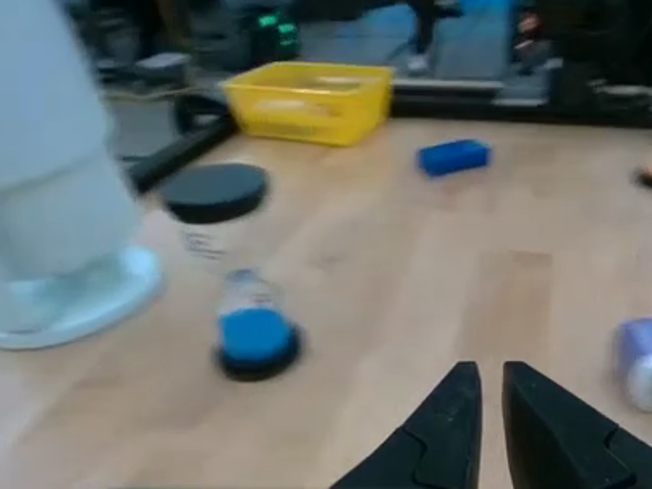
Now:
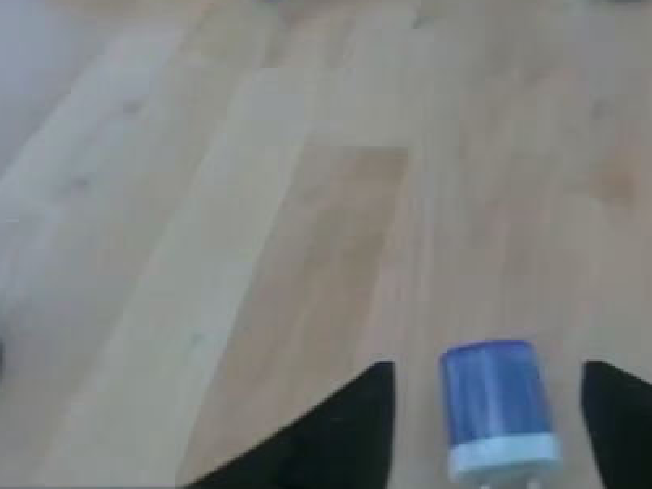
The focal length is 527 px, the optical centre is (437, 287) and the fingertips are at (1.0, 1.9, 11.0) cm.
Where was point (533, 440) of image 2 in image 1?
out of view
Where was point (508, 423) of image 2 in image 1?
out of view
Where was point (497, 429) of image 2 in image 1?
out of view
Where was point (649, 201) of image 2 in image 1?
out of view
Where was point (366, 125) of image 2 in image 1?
[519, 241]
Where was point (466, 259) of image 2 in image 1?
[602, 306]
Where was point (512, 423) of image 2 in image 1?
out of view
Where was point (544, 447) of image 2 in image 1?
out of view
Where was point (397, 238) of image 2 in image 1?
[555, 295]
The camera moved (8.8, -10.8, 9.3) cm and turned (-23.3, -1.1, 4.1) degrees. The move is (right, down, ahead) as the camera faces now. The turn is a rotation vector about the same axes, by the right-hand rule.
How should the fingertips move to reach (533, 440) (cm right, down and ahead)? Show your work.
In image 1: out of view, so can't triangulate
Depth by eye ≈ 12.7 cm
Right of the camera = (x - centre x) · depth / focal length = (533 - 437) · 12.7 / 527 = 2.3 cm
Down from the camera = (y - centre y) · depth / focal length = (440 - 287) · 12.7 / 527 = 3.7 cm
Offset = (right, down, depth) - fingertips = (2.3, 3.7, 12.7) - (1.0, 1.9, 11.0) = (1.3, 1.8, 1.7) cm
Is that point where the fingertips would close? no
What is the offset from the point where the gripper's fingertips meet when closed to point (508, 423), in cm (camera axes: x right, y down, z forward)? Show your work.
In image 1: out of view, so can't triangulate
Depth by eye ≈ 12.9 cm
Right of the camera = (x - centre x) · depth / focal length = (508 - 437) · 12.9 / 527 = 1.7 cm
Down from the camera = (y - centre y) · depth / focal length = (423 - 287) · 12.9 / 527 = 3.3 cm
Offset = (right, down, depth) - fingertips = (1.7, 3.3, 12.9) - (1.0, 1.9, 11.0) = (0.7, 1.4, 1.9) cm
Is that point where the fingertips would close? no
